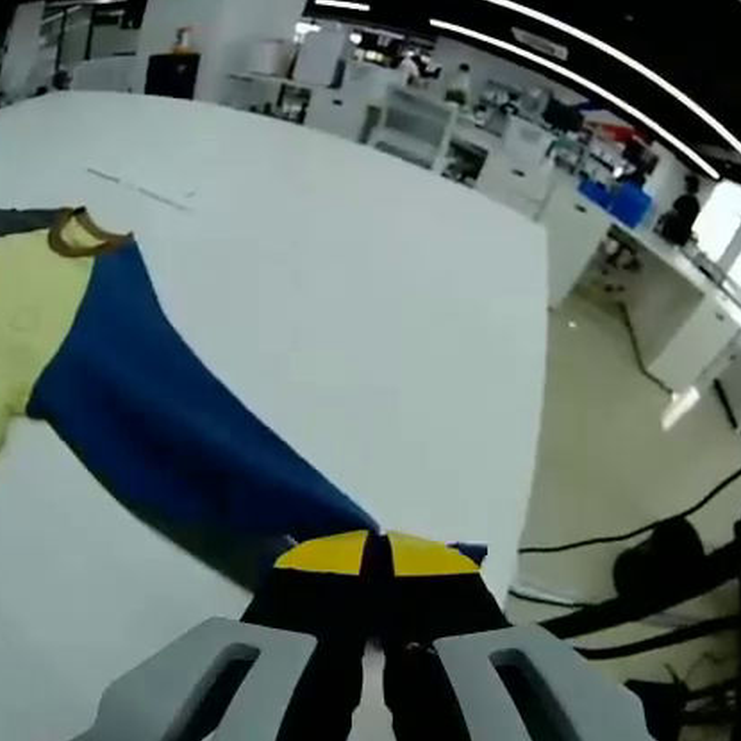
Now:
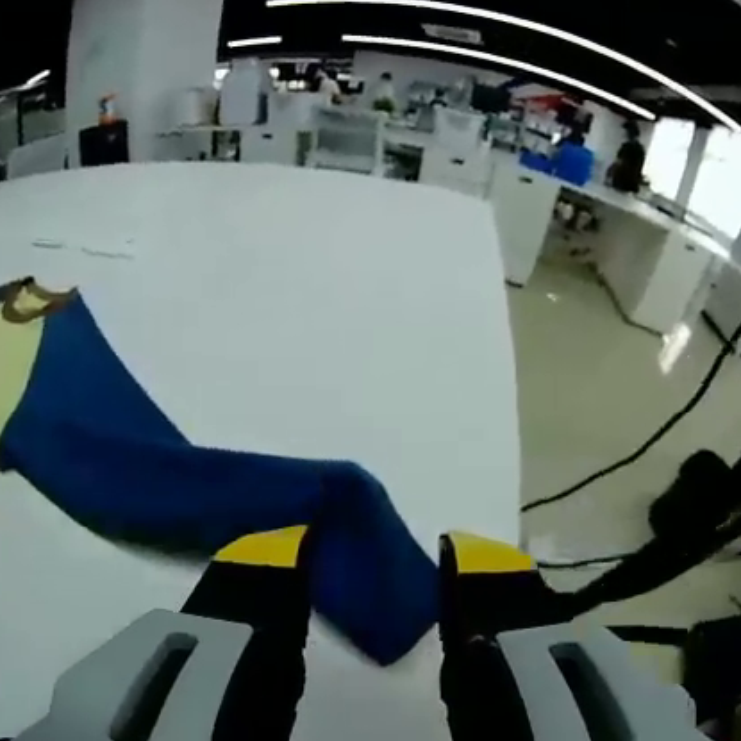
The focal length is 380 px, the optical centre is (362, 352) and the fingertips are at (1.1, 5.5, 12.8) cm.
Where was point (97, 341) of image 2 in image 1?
[148, 297]
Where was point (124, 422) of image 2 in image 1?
[168, 392]
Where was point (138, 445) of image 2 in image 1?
[178, 421]
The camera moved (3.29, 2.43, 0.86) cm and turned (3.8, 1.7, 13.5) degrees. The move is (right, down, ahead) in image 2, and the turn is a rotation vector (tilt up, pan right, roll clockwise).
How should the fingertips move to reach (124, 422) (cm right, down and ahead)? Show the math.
Same point in image 1: (168, 392)
Lens distortion: too large to triangulate
Depth ≈ 20.2 cm
Right of the camera ≈ -14.9 cm
Down from the camera ≈ 4.3 cm
From the fingertips = (right, down, depth) - fingertips = (-14.9, 4.3, 20.2) - (1.1, 5.5, 12.8) = (-16.0, -1.2, 7.4) cm
If I closed now, would that point be between the fingertips? no
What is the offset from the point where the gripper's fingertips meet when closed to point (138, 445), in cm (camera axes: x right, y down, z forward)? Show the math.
Same point in image 1: (178, 421)
Lens distortion: too large to triangulate
Depth ≈ 17.5 cm
Right of the camera ≈ -12.1 cm
Down from the camera ≈ 5.0 cm
From the fingertips = (right, down, depth) - fingertips = (-12.1, 5.0, 17.5) - (1.1, 5.5, 12.8) = (-13.2, -0.5, 4.7) cm
If I closed now, would that point be between the fingertips? no
